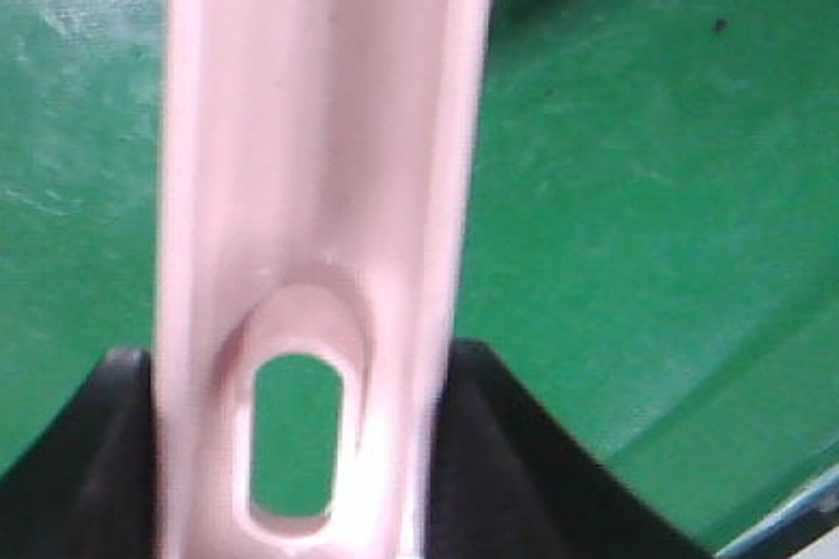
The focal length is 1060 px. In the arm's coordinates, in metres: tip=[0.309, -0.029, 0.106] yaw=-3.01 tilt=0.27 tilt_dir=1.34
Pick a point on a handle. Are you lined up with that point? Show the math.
Handle: pixel (321, 112)
Going straight down, the gripper lands at: (299, 369)
Error right in the image ≈ 0.000 m
Error up in the image ≈ 0.029 m
Image right, in the arm's axes = (cos(yaw), sin(yaw)) = (cos(-3.01), sin(-3.01)) = (-0.991, -0.131)
Image up, in the arm's axes = (-sin(yaw), cos(yaw)) = (0.131, -0.991)
Move = error right × image right + error up × image up = 0.000 × (-0.991, -0.131) + 0.029 × (0.131, -0.991) = (0.004, -0.029) m
New position = tip + move = (0.309, -0.029) + (0.004, -0.029) = (0.313, -0.058) m
Length of the move = √(0.004² + (-0.029)²) = 0.029 m
Lined up (within 0.02 m)? 0.029 ≥ 0.02, so no
